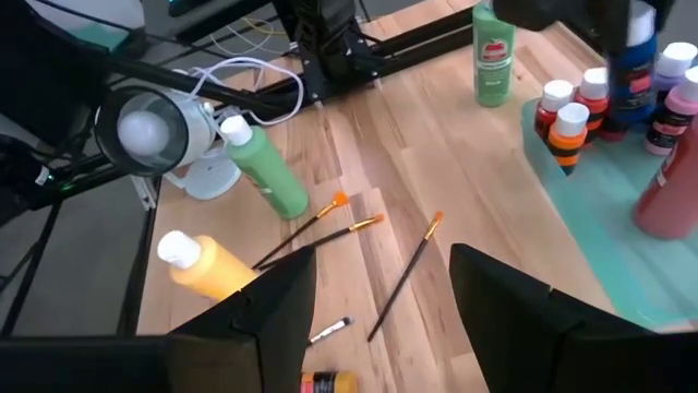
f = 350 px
**Question:** Which ways, and how much each, should the gripper shift so its fingertips land on the small mustard-yellow paint bottle @ [207, 269], in metres? Reply in plain English.
**Answer:** 0.146 m to the left, 0.118 m down and 0.179 m forward from the fingertips.

**Question:** How close are the fingertips to the white cap @ [178, 247], distance-wise, in metres? Reply in plain English.
**Answer:** I estimate 0.256 m.

**Question:** You're looking through the wrist camera. How would you move to aim straight at the pink bottle @ [674, 116], in metres? Reply in plain English.
**Answer:** That's 0.308 m to the right and 0.007 m up.

**Question:** i need the depth for the green bottle @ [253, 153]
I need it in metres. Reply in plain English.
**Answer:** Maybe 0.389 m.

